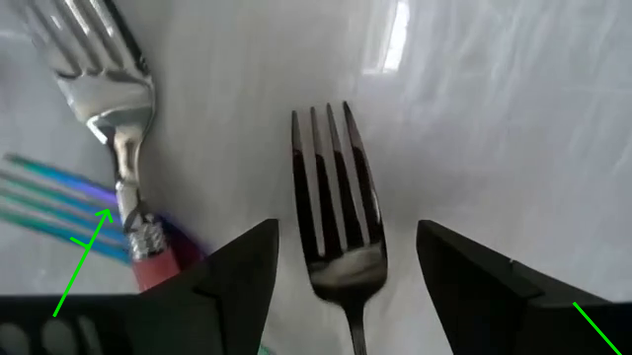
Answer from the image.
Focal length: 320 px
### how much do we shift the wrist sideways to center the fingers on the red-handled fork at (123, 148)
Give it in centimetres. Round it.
left 7

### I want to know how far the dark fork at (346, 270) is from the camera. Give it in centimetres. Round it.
10

